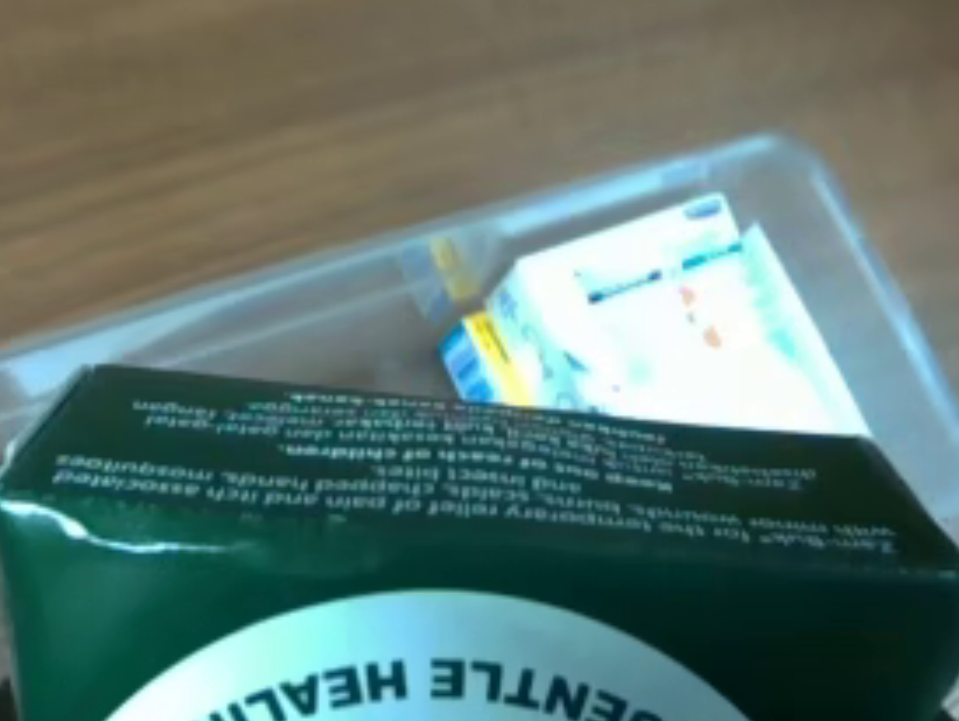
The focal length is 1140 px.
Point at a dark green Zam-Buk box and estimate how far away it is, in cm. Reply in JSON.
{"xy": [484, 670], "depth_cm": 6.7}
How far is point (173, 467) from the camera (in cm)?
7.2
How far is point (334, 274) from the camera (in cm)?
40.0
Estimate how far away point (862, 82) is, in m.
0.524
